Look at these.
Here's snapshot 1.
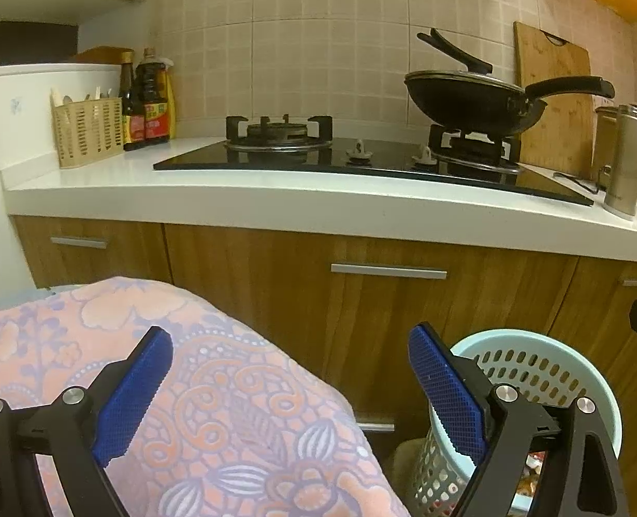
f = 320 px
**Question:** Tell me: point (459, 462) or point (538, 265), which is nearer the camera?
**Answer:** point (459, 462)

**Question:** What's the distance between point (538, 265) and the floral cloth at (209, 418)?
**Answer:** ~16.7 inches

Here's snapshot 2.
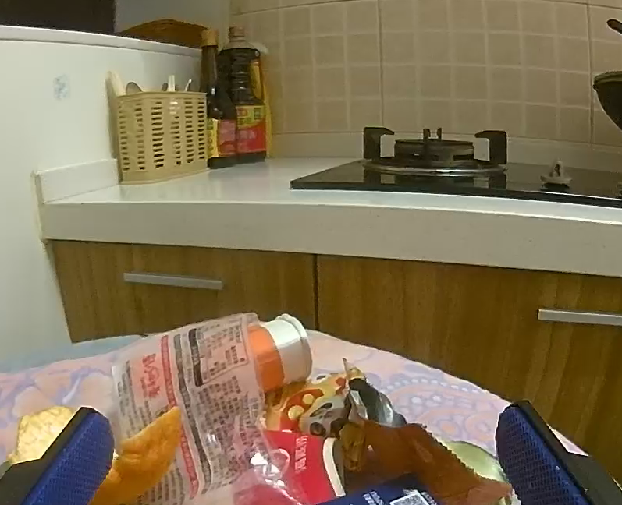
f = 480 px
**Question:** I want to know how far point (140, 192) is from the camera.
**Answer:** ~24.4 inches

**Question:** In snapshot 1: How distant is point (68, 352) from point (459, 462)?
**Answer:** ~14.7 inches

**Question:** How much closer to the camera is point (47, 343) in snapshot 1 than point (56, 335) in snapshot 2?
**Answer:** 16.1 inches

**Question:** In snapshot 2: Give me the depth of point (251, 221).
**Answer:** ~19.4 inches

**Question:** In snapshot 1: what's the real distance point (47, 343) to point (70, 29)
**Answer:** ~46.8 inches

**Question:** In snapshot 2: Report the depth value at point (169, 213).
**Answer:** ~20.7 inches

